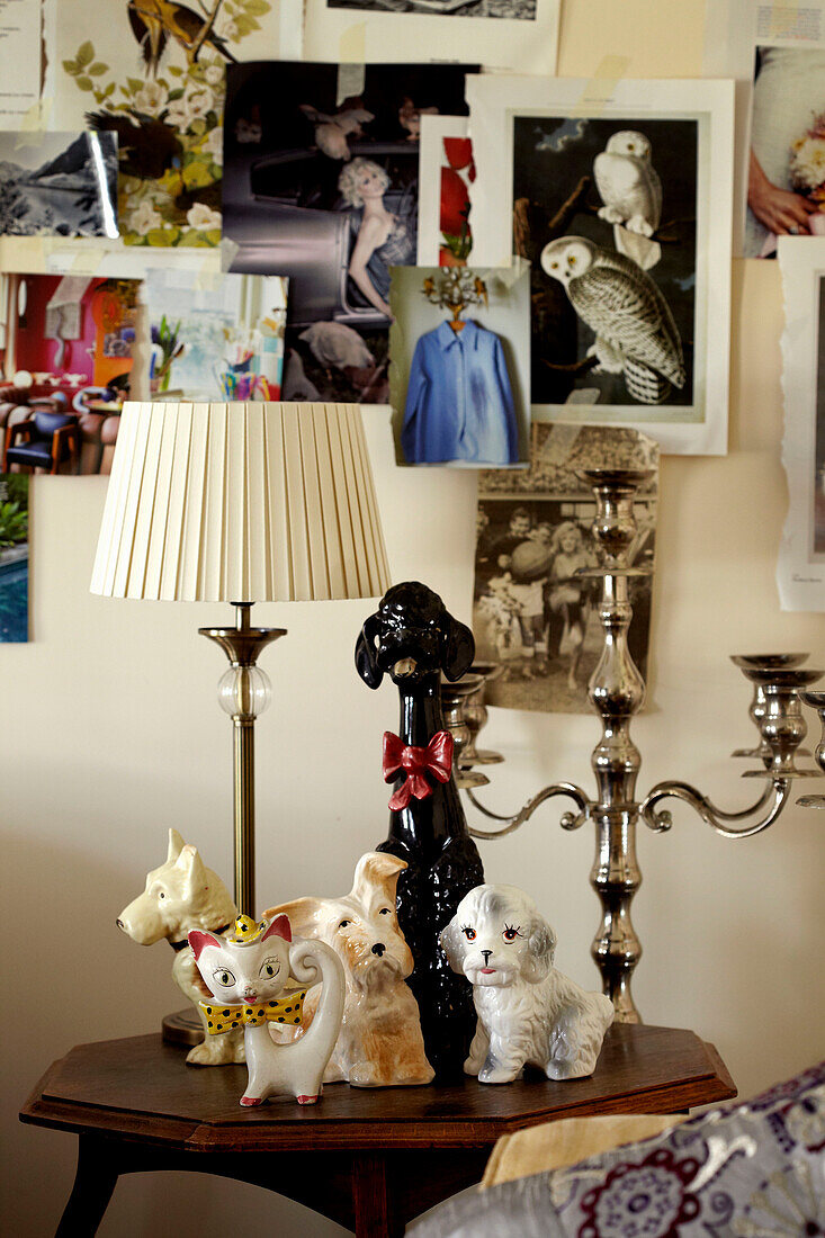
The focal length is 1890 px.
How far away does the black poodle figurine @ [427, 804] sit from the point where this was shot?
1.48 m
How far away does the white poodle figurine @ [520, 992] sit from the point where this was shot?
1.42 m
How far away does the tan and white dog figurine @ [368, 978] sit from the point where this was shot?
1.42 m
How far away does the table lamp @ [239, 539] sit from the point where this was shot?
1.49 m
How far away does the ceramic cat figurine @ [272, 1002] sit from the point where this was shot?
1.38 m
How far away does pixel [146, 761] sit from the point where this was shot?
1.90 m
